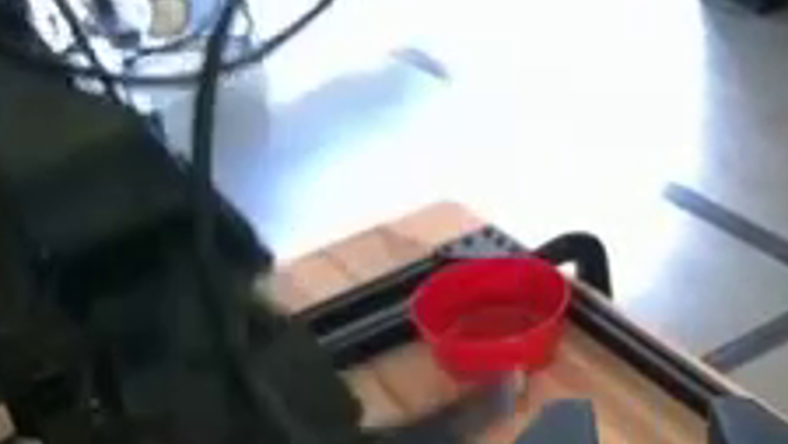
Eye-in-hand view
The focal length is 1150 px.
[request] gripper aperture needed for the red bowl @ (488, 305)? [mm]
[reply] 116 millimetres
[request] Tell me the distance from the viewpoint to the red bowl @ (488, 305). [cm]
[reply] 90.7 centimetres
